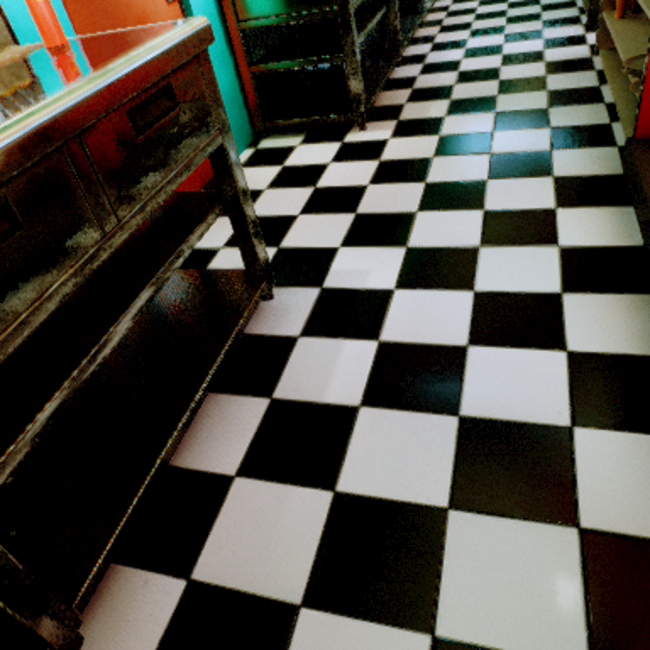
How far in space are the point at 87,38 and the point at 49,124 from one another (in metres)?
0.90

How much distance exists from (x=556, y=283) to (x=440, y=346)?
0.57 m

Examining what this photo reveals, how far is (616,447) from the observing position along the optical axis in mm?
1581

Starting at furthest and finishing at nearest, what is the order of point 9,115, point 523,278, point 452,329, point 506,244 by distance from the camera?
point 506,244, point 523,278, point 452,329, point 9,115

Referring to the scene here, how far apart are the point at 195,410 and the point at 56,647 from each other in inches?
29.5

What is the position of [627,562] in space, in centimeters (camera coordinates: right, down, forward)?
(74, 58, 134)

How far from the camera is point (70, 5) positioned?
244cm

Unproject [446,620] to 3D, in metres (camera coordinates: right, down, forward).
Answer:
(0.29, 0.70, 1.32)

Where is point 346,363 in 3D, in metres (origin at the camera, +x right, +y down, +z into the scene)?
(0.08, 0.14, 2.05)

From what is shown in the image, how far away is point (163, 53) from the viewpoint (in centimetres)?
155

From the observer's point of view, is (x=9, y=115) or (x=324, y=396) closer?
(x=9, y=115)

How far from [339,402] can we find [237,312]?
59 centimetres

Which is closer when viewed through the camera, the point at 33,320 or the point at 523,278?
the point at 33,320

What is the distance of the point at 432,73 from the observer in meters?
4.54

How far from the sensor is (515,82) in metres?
4.02

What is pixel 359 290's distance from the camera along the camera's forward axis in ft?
7.83

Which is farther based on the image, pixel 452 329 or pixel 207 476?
pixel 452 329

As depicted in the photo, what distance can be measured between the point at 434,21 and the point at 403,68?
66.1 inches

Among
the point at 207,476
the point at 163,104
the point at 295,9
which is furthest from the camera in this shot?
the point at 295,9

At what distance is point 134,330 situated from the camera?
7.32 ft

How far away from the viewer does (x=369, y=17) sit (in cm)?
421

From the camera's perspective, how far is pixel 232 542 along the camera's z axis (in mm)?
1574

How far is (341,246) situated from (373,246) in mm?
165
